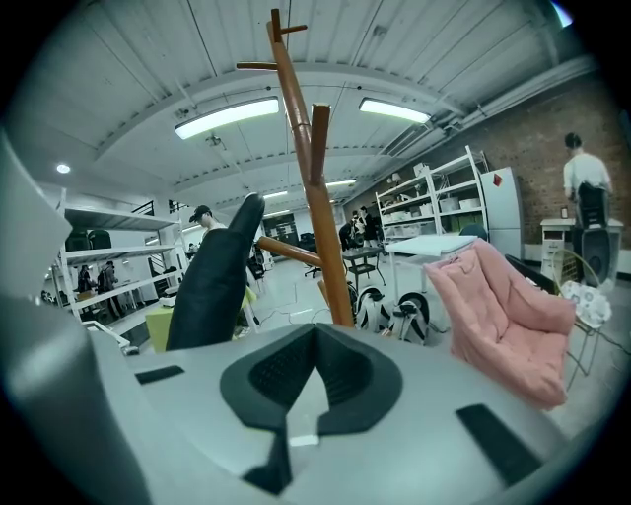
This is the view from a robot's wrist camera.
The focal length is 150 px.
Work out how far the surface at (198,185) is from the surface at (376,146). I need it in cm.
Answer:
Approximately 402.9 cm.
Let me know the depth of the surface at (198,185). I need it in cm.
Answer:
Approximately 247.7 cm.
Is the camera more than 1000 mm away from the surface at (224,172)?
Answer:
Yes.
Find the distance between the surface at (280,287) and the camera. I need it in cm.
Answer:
Approximately 323.3 cm.
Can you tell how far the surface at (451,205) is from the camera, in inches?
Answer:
Approximately 79.2 in.
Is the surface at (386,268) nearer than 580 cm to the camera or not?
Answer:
Yes.
